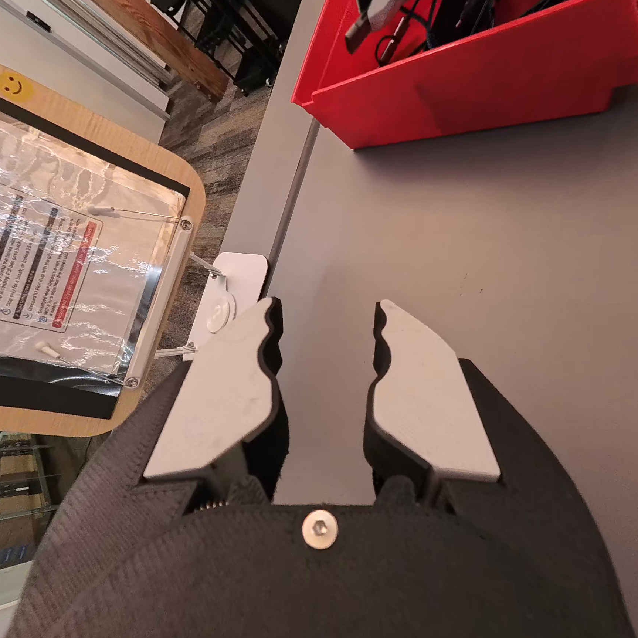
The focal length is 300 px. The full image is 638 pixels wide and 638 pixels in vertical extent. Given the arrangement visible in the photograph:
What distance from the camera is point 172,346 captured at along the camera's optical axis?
2.19m

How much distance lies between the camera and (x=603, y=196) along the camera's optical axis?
219 mm

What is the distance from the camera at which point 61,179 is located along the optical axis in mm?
314

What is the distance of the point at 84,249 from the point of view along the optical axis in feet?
1.07

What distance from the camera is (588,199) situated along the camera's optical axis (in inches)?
8.86

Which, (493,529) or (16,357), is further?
(16,357)

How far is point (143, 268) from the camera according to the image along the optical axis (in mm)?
350

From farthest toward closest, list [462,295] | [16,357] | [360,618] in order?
[16,357] → [462,295] → [360,618]

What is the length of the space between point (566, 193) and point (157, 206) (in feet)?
1.33

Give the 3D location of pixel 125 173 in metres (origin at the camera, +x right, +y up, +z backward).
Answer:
(-0.211, 0.160, -0.338)

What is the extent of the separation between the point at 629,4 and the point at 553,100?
0.251 ft

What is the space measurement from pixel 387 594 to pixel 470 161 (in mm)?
352

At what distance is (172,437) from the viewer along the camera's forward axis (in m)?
0.07

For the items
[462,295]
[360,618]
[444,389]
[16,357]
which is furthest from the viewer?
[16,357]

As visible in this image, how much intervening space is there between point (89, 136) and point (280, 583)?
429 millimetres

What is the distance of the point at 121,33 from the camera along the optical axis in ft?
11.26

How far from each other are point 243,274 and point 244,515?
1.554 ft

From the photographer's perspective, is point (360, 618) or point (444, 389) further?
point (444, 389)

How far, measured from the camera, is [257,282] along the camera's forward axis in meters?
0.47

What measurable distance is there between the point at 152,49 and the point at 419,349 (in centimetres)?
324.0

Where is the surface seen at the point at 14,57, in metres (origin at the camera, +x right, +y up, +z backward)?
(-2.604, 2.250, -2.687)

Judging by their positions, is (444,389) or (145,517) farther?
(444,389)

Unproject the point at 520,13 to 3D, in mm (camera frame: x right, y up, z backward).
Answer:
(201, 305, -293)
